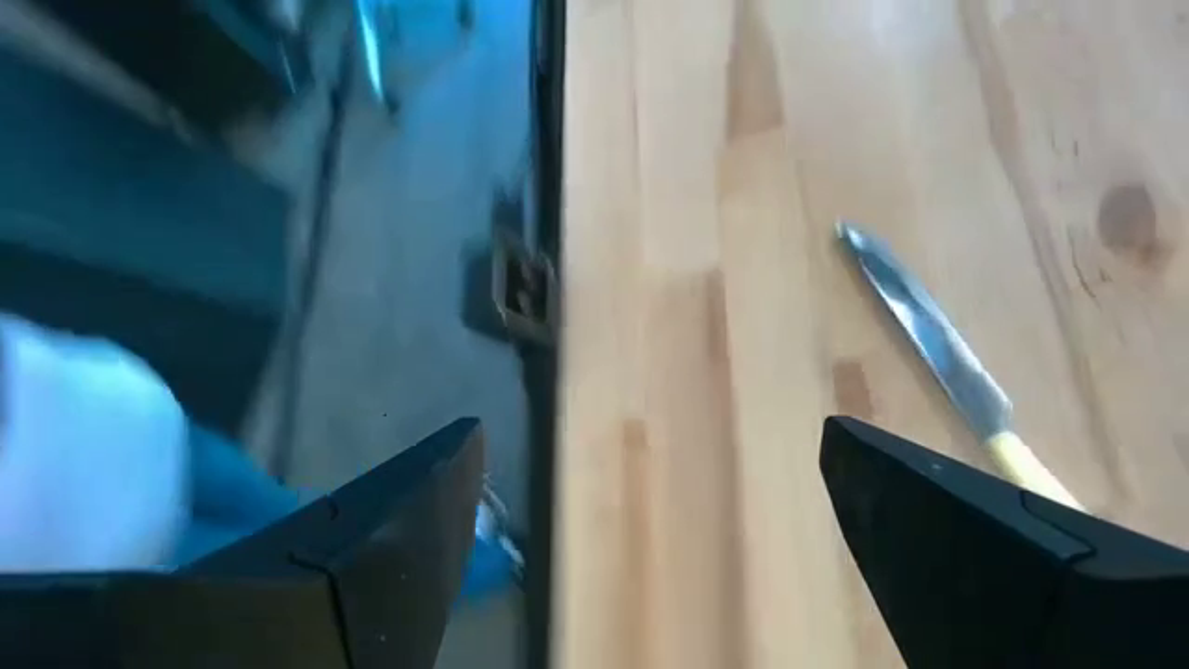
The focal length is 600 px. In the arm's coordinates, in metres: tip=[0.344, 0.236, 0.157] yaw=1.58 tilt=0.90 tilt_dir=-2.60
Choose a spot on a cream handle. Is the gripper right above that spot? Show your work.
Cream handle: pixel (1022, 467)
Going straight down, the gripper lands at: (852, 514)
Gap right in the image ≈ 0.060 m
Gap up in the image ≈ 0.013 m
Image right, in the arm's axes = (cos(yaw), sin(yaw)) = (cos(1.58), sin(1.58)) = (-0.009, 1.000)
Image up, in the arm's axes = (-sin(yaw), cos(yaw)) = (-1.000, -0.009)
Move = gap right × image right + gap up × image up = 0.060 × (-0.009, 1.000) + 0.013 × (-1.000, -0.009) = (-0.014, 0.060) m
New position = tip + move = (0.344, 0.236) + (-0.014, 0.060) = (0.330, 0.296) m
Length of the move = √((-0.014)² + 0.060²) = 0.062 m
Lined up (within 0.02 m)? 0.062 ≥ 0.02, so no
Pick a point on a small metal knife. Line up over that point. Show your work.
Small metal knife: pixel (979, 400)
Going straight down, the gripper lands at: (852, 514)
Gap right in the image ≈ 0.051 m
Gap up in the image ≈ 0.040 m
Image right, in the arm's axes = (cos(yaw), sin(yaw)) = (cos(1.58), sin(1.58)) = (-0.009, 1.000)
Image up, in the arm's axes = (-sin(yaw), cos(yaw)) = (-1.000, -0.009)
Move = gap right × image right + gap up × image up = 0.051 × (-0.009, 1.000) + 0.040 × (-1.000, -0.009) = (-0.040, 0.051) m
New position = tip + move = (0.344, 0.236) + (-0.040, 0.051) = (0.304, 0.287) m
Length of the move = √((-0.040)² + 0.051²) = 0.065 m
Lined up already (within 0.02 m)? 0.065 ≥ 0.02, so no
